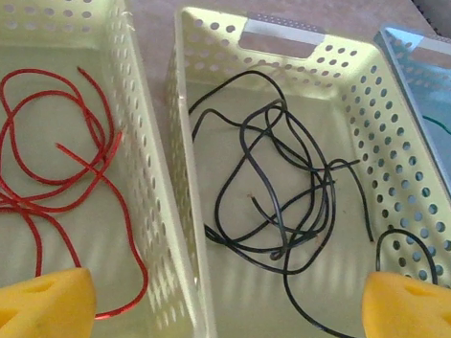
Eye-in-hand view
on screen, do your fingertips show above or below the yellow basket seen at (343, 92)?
below

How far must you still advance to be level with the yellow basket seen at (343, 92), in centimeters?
33.2

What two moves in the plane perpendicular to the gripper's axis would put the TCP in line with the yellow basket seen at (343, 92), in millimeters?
126 right and 50 down

